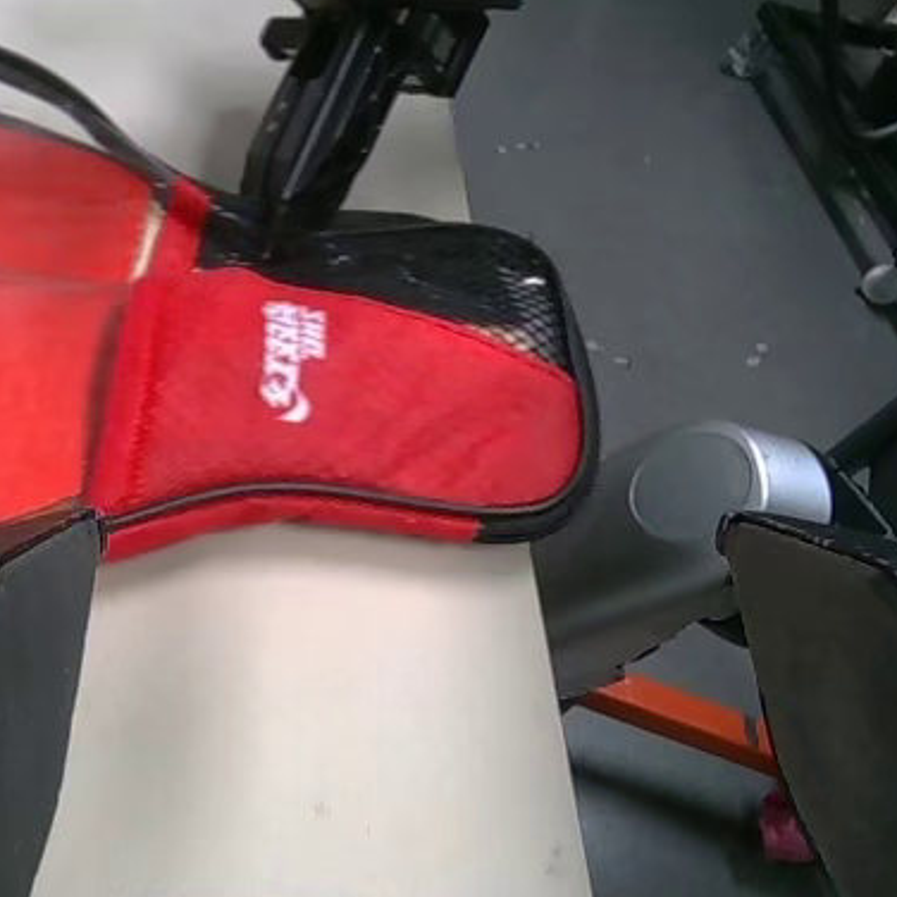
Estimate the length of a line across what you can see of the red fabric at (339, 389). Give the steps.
Actual span ~ 12.2 cm
Endpoints: (114, 393), (577, 386)
Span in pixels = sqrt((577 - 114)**2 + (393 - 386)**2) = 463 px
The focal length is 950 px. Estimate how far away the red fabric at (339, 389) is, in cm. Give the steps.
Distance from the camera = focal length * actual span / span in pixels = 950 * 12.2 / 463 = 25.0 cm
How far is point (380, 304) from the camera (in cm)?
25.8
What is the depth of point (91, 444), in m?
0.21
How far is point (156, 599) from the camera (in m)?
0.22
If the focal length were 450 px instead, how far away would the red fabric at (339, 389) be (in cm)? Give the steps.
Distance from the camera = focal length * actual span / span in pixels = 450 * 12.2 / 463 = 11.9 cm
